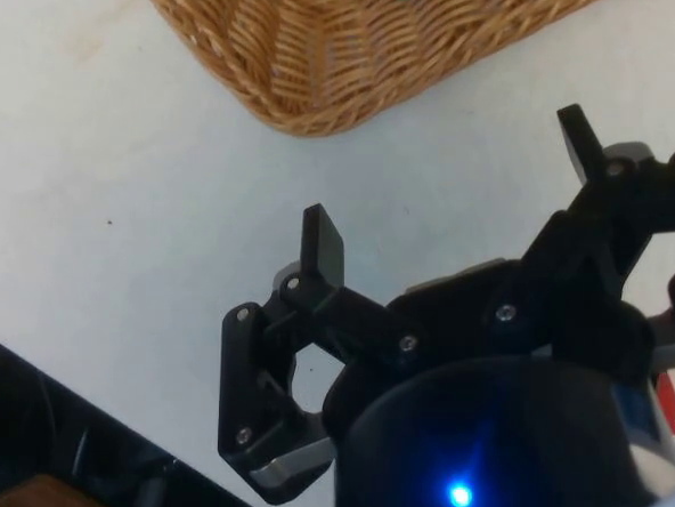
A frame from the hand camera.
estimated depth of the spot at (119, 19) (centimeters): 35.7
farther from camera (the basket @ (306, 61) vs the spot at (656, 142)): spot at (656, 142)
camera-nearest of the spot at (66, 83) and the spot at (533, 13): spot at (533, 13)
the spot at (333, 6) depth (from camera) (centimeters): 33.1
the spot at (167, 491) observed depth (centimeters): 172.6
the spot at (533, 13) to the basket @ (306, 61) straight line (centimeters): 10.5
